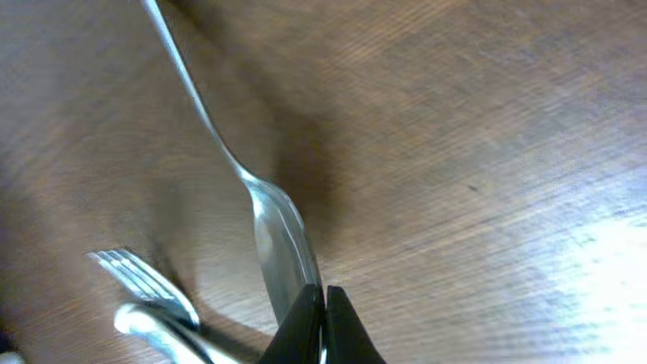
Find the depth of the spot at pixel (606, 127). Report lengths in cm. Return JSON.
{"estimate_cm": 9.4}

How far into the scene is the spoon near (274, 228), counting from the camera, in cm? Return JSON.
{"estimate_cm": 12.8}

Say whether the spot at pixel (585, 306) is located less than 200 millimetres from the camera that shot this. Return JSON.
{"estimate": true}

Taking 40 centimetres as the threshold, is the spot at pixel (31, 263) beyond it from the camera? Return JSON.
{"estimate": false}

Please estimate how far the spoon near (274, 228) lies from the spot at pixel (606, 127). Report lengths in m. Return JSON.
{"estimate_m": 0.111}

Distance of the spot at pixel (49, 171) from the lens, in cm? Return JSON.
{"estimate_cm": 15.8}

